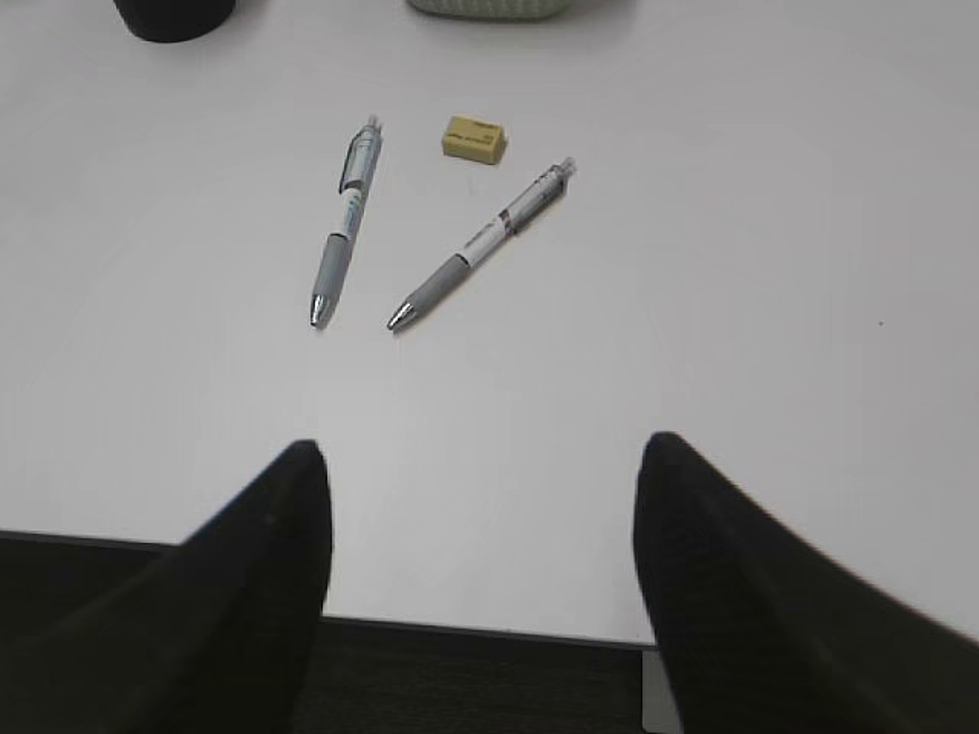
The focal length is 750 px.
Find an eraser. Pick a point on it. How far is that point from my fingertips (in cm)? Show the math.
Where the fingertips would meet: at (485, 495), depth: about 12.1 cm
Eraser: at (478, 141), depth: about 43.2 cm
Forward = object depth - fingertip depth = 43.2 - 12.1 = 31.1 cm
Right of the fingertips: about -0.7 cm
Down from the fingertips: about -13.9 cm
Distance = sqrt(forward^2 + right^2 + down^2) = sqrt(31.1^2 + (-0.7)^2 + (-13.9)^2) = 34.1 cm
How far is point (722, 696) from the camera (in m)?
0.09
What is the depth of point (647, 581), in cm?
11.5
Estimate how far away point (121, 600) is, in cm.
7.6
